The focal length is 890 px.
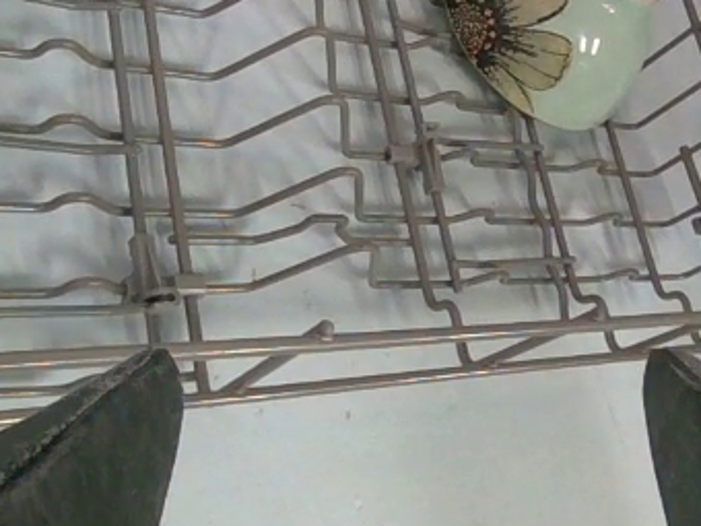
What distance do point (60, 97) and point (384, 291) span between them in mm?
141

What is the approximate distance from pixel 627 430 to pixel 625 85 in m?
0.167

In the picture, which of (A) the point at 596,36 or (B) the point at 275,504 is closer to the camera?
(B) the point at 275,504

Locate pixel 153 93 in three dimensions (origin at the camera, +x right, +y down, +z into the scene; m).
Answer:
(-0.073, -0.063, 0.337)

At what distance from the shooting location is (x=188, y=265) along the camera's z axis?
12.57 inches

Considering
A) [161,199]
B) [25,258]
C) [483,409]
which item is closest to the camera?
[25,258]

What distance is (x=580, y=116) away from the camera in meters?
0.425

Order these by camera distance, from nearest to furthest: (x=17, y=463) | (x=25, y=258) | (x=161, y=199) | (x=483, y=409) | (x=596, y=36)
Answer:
1. (x=17, y=463)
2. (x=25, y=258)
3. (x=161, y=199)
4. (x=483, y=409)
5. (x=596, y=36)

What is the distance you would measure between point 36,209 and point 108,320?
43 millimetres

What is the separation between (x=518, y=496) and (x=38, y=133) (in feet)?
0.758

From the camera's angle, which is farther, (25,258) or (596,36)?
(596,36)

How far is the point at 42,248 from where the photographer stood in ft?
0.977

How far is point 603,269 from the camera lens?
42.8cm

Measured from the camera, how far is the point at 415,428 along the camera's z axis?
0.348 m

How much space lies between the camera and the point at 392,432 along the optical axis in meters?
0.342

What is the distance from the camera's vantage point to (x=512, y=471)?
0.366 m

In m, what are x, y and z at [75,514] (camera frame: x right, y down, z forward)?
(-0.032, 0.030, 0.107)

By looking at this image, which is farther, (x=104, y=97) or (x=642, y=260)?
(x=642, y=260)

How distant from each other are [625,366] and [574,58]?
0.149 metres

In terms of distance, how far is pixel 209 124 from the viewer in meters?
0.346

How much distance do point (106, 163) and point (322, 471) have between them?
0.134m

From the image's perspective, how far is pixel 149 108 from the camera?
334 mm

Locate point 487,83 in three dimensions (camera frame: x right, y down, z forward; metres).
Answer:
(0.068, -0.088, 0.434)
